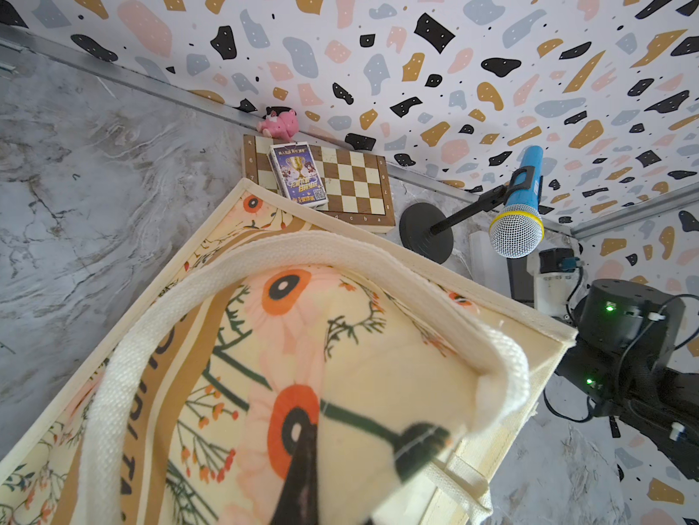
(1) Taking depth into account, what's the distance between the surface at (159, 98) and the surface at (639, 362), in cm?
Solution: 63.0 centimetres
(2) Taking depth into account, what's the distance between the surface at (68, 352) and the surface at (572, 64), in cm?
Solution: 68.7 centimetres
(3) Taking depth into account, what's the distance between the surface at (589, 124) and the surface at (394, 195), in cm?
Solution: 32.2 centimetres
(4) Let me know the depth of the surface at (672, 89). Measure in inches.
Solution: 18.1 inches
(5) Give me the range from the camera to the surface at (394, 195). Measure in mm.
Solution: 547 millimetres
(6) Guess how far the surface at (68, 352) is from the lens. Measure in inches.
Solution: 11.1 inches
